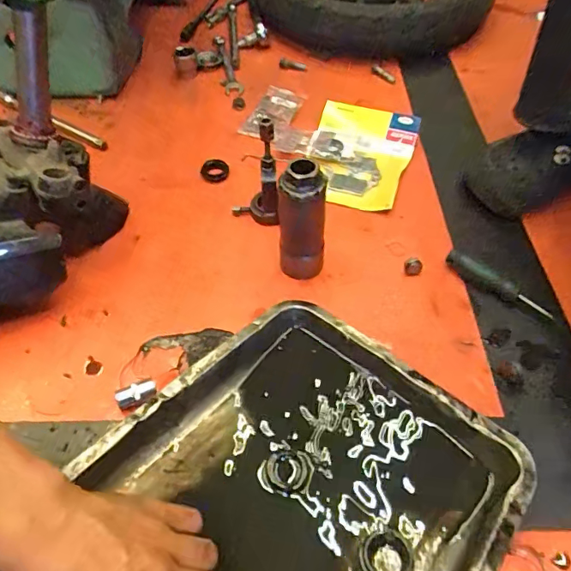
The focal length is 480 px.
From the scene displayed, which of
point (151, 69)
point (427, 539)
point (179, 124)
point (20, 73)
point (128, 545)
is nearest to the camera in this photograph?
point (128, 545)

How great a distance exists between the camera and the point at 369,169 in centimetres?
71.3

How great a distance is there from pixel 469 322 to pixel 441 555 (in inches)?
10.04

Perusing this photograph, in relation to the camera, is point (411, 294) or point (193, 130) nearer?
point (411, 294)

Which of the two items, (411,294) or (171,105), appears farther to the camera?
(171,105)

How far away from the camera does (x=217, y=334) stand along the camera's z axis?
1.783 feet

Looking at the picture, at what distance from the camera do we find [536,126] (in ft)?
2.189

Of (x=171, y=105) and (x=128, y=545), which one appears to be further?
(x=171, y=105)

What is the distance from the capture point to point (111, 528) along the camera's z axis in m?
0.297

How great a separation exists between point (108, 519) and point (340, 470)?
21.3cm

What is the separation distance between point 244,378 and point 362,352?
12.3 centimetres

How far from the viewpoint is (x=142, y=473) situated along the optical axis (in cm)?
41.9

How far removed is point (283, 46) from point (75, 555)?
0.906m

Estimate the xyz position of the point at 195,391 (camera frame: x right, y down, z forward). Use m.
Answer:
(-0.088, 0.104, 0.469)

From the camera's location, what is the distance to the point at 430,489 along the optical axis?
1.410 ft

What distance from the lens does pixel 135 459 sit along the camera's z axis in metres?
0.425

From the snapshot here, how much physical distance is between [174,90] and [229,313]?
53.1 centimetres

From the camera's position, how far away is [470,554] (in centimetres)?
37.1

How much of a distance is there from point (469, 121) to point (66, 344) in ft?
2.371

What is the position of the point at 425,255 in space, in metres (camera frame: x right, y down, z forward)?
(0.178, -0.039, 0.607)

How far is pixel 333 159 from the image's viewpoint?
72.3 cm

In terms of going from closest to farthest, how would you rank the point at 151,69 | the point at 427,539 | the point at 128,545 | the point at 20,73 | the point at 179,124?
1. the point at 128,545
2. the point at 427,539
3. the point at 20,73
4. the point at 179,124
5. the point at 151,69

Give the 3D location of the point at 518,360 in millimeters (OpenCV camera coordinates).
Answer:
(254, 82, 521)
